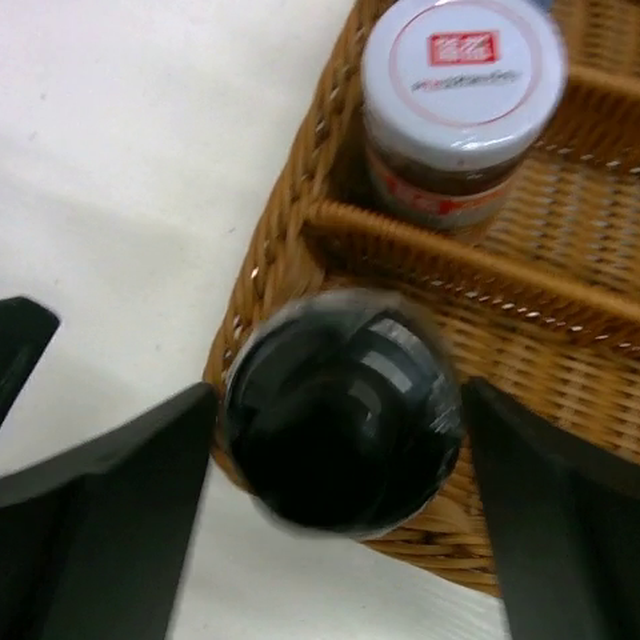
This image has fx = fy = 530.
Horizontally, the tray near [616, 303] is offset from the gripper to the right.
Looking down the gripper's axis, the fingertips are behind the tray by 4.1 cm.
